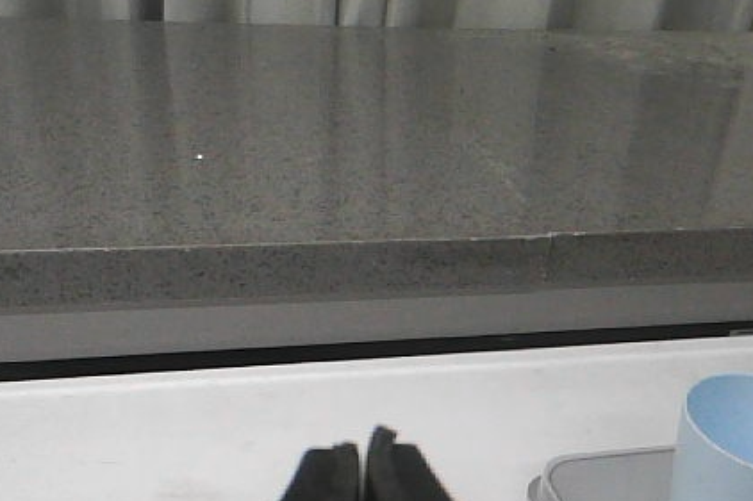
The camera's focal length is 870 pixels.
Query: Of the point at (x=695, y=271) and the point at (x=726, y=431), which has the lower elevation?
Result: the point at (x=695, y=271)
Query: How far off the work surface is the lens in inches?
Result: ~13.6 in
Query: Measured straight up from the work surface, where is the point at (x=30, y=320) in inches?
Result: ~1.7 in
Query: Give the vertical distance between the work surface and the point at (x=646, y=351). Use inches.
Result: ~0.0 in
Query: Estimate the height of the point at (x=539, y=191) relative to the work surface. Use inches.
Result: ~3.7 in
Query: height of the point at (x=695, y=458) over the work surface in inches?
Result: ~4.4 in
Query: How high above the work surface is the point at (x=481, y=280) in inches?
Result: ~2.5 in
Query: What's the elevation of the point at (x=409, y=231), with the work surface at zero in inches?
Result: ~3.8 in
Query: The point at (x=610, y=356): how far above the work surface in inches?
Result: ~0.0 in
